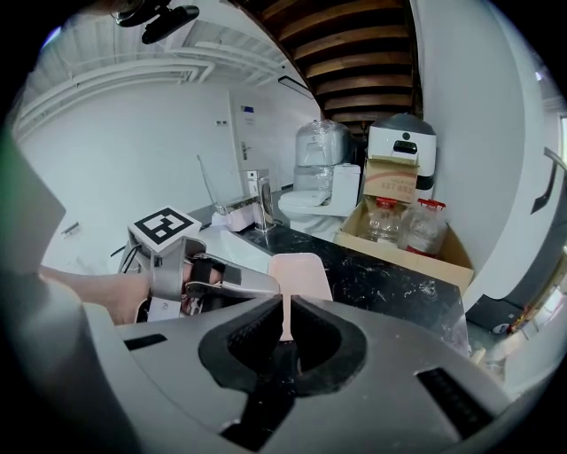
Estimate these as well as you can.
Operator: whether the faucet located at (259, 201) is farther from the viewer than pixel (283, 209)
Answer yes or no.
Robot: no
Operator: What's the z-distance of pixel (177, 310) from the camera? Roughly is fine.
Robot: 9 cm, roughly.
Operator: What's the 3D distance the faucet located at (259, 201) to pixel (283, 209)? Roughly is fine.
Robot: Estimated: 80 cm.
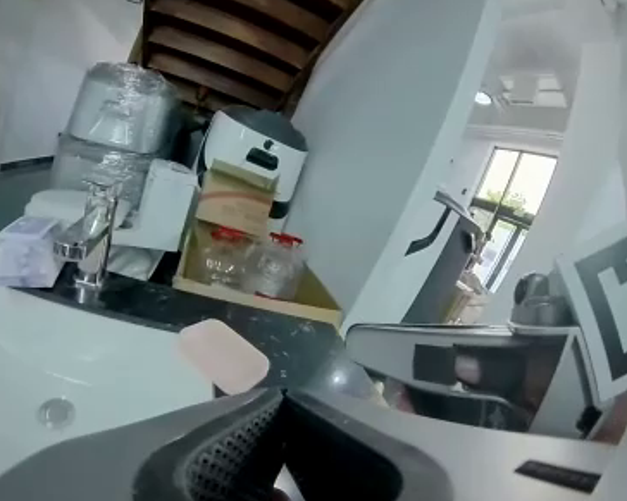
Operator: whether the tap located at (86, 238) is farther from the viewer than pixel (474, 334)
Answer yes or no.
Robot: yes
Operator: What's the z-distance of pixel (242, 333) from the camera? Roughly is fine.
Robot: 42 cm, roughly.
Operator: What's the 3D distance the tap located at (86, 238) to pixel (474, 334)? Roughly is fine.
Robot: Estimated: 39 cm.
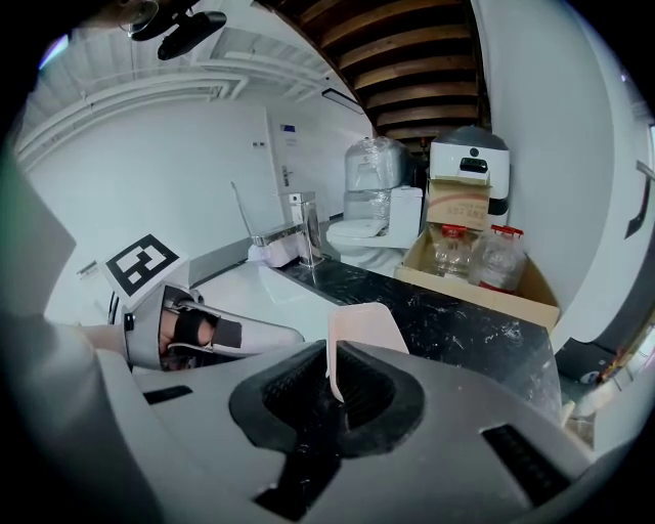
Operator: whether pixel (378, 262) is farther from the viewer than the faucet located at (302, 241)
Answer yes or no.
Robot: yes
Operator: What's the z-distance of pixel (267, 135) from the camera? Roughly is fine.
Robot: 183 cm, roughly.
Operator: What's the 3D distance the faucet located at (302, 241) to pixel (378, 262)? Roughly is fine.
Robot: Estimated: 91 cm.
